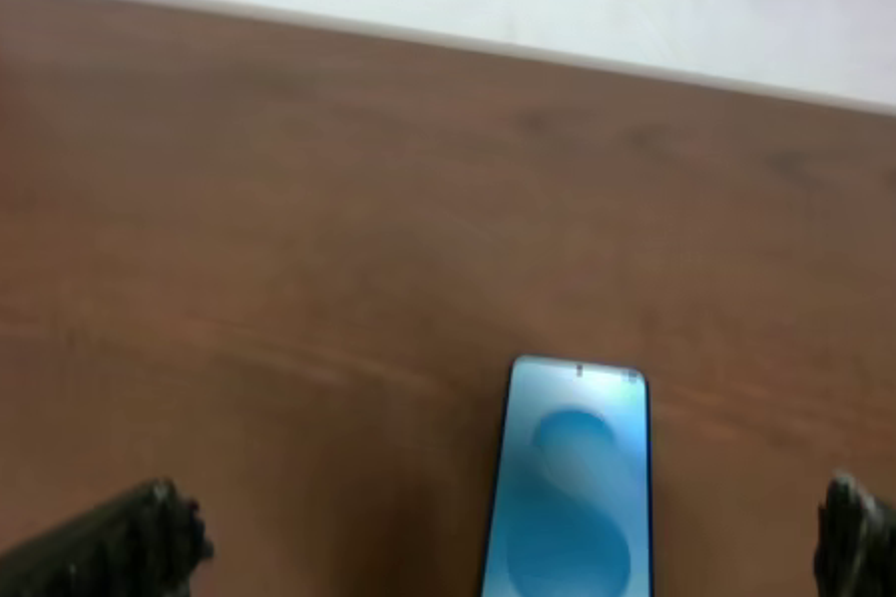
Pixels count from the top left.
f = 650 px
the phone distance (gripper tips) - 21.1 cm
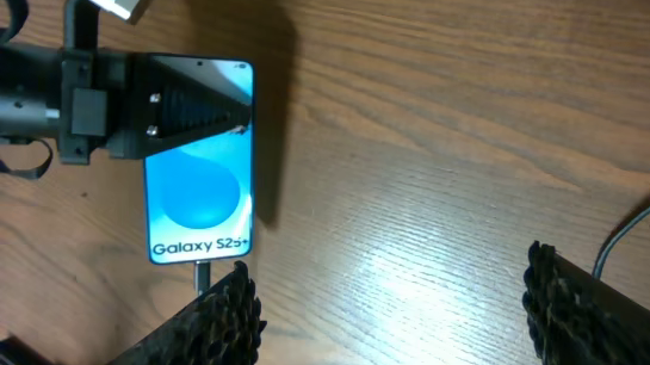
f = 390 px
the phone distance (gripper tips) - 23.4 cm
